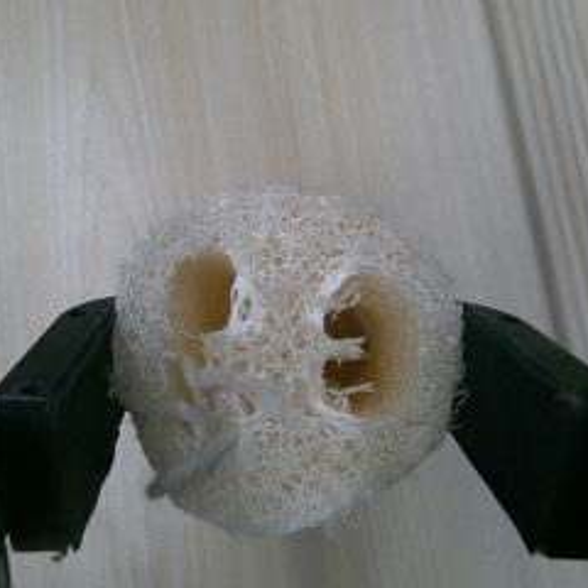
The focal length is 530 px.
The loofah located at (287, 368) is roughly 5.6 centimeters across.
